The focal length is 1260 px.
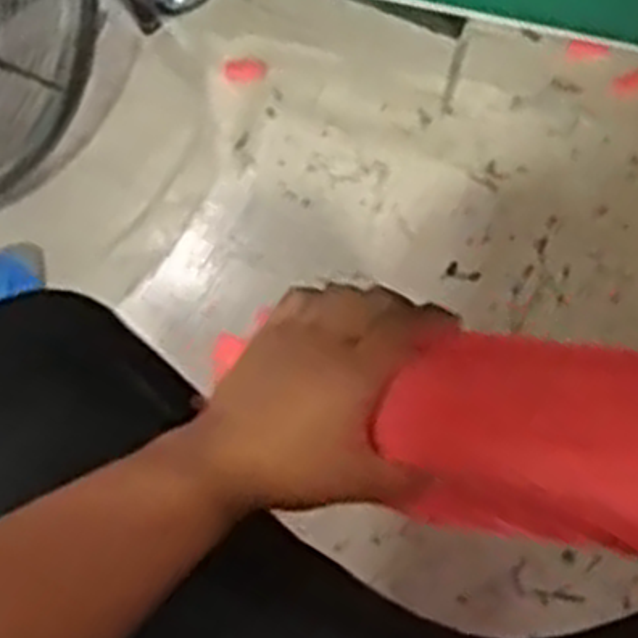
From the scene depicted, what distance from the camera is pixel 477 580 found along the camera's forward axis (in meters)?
1.206

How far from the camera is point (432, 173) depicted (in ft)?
4.462

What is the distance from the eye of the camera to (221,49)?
1444 mm

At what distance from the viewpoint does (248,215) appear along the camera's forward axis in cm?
138.2

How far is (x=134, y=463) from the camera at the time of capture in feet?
2.027

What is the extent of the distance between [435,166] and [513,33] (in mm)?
180

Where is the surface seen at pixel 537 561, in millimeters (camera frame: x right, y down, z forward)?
(213, 237, 1204)

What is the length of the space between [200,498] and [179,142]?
2.788ft

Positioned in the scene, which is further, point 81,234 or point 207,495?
point 81,234

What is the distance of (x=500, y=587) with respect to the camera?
3.948 feet

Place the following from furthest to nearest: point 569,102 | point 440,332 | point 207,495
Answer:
1. point 569,102
2. point 440,332
3. point 207,495

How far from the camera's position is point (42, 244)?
4.640 feet

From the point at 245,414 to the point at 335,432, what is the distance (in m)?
0.055

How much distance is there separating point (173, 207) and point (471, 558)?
1.647ft

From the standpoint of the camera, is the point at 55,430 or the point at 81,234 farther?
the point at 81,234

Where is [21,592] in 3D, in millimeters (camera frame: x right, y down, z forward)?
(-127, 118, 546)

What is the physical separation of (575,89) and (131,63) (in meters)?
0.493

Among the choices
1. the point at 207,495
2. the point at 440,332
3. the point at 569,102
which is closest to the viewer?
the point at 207,495

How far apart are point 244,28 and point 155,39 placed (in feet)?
0.325

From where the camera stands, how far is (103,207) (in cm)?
140.8

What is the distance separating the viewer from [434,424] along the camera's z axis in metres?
0.683

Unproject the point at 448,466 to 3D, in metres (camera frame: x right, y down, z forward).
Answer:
(0.072, 0.081, 0.687)

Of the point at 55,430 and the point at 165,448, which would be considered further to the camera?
the point at 55,430
